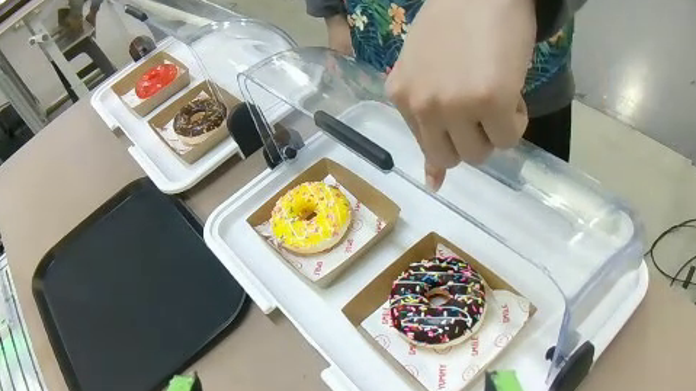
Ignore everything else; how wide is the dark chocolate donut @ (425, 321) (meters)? Maybe 0.087 m.
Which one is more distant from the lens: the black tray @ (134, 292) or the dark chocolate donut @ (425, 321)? The black tray is the farther one.
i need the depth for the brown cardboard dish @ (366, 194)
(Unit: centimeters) Estimated at 57.7 cm.
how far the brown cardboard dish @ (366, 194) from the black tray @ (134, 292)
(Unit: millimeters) Somewhere around 328 mm.
